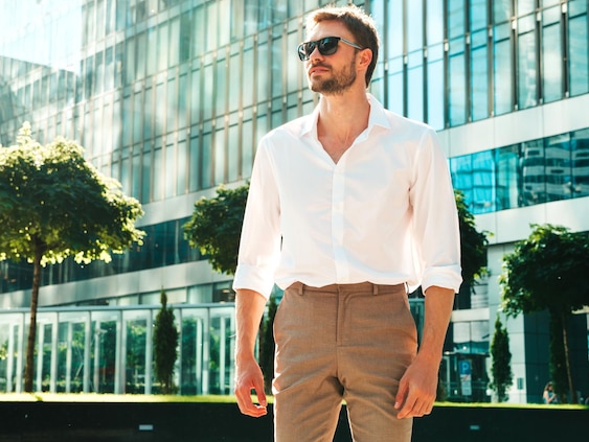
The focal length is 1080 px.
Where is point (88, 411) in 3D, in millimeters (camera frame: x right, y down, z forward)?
(-2125, 1964, 11138)

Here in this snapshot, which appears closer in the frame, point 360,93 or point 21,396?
point 360,93

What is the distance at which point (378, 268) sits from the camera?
2993 mm

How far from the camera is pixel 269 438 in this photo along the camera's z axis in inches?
462

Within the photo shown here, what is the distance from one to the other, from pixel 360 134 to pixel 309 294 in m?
0.49

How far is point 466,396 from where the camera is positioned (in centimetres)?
3183

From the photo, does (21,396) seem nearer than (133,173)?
Yes

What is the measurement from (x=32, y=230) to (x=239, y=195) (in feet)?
25.1

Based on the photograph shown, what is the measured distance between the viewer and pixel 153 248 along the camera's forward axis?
4549cm

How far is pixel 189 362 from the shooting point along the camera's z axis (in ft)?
106

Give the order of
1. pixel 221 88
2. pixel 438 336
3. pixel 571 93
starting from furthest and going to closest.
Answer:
pixel 221 88
pixel 571 93
pixel 438 336

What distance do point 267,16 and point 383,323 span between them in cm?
4014

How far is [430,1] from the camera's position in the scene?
34.9m

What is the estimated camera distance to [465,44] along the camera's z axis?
33.4m

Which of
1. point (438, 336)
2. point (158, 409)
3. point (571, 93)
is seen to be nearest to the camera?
point (438, 336)

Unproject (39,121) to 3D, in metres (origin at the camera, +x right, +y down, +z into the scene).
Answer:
(-12.88, -5.01, 54.36)

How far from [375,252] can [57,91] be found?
51950mm

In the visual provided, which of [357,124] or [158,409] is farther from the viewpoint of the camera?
[158,409]

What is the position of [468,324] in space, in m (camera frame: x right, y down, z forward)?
(5.42, 3.23, 33.79)

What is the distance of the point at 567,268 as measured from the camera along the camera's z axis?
23.3m

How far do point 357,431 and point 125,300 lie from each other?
44265 millimetres

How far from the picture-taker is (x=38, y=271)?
66.9 feet

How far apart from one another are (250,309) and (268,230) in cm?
27
